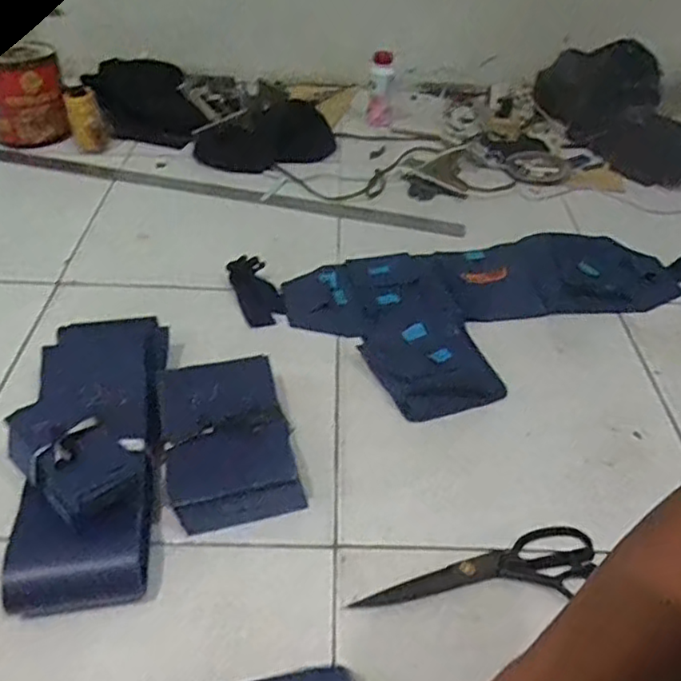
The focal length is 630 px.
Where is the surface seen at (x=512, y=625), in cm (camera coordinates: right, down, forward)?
(15.3, 25.3, 56.2)

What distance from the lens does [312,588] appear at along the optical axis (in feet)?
1.91

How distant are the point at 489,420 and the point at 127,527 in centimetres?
40.3

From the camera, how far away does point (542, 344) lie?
2.724 ft

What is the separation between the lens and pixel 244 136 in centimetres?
115.4

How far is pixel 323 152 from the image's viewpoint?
119.8cm

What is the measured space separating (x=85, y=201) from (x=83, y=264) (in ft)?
1.10

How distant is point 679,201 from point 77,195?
111.7 cm

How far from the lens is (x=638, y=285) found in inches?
36.89

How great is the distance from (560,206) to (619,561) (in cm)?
91.3

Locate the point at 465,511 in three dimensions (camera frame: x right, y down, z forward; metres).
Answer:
(0.129, 0.176, 0.654)

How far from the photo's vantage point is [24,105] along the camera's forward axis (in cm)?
113.1

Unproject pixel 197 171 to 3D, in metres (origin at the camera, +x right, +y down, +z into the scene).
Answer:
(-0.261, -0.307, 1.153)

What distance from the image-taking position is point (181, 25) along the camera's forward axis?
155.5cm

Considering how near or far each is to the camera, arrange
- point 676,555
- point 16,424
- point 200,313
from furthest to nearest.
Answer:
point 200,313, point 16,424, point 676,555

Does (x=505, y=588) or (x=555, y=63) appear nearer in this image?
(x=505, y=588)

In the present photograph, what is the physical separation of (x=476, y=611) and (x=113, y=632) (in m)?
0.32

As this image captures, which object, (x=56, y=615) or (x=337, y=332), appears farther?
(x=337, y=332)

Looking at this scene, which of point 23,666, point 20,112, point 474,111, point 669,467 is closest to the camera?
point 23,666

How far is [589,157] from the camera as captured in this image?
121.3 centimetres

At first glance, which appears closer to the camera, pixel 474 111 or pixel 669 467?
pixel 669 467

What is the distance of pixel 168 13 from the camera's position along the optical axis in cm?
154.5

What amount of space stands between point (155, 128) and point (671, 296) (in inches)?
37.38
